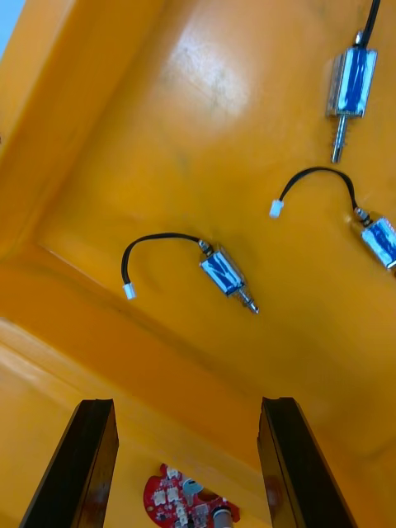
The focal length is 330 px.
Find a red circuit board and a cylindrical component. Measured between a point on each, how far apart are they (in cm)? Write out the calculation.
Red circuit board: at (165, 501), depth: about 26.0 cm
Cylindrical component: at (220, 517), depth: about 26.6 cm
Offset across the image: about 4.9 cm
Depth offset = 26.6 - 26.0 = 0.6 cm
Straight-line distance = sqrt(offset across the image^2 + depth offset^2) = sqrt(4.9^2 + 0.6^2) = 4.9 cm
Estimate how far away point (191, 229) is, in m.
0.20
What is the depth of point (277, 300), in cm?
21.4
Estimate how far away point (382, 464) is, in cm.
24.3
